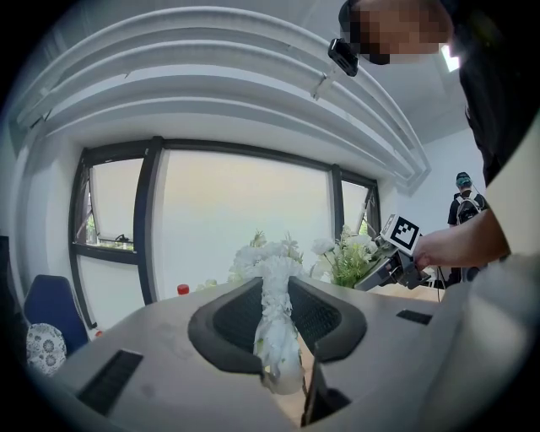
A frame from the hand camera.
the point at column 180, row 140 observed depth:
74.1 centimeters
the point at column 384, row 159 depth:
116.2 centimeters
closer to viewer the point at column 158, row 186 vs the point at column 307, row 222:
the point at column 158, row 186
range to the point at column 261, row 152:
96.5 centimeters
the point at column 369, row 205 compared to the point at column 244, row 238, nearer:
the point at column 244, row 238
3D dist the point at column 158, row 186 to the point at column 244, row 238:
75.2 centimeters
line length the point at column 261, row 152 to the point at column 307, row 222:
72.6 centimeters
